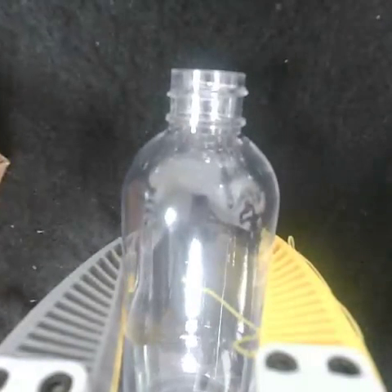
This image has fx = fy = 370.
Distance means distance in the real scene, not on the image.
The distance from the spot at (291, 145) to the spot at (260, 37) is 3.3 cm.
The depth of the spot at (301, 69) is 11.0 cm.
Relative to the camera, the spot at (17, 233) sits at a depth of 13.3 cm.
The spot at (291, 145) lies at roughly 11.7 cm from the camera.
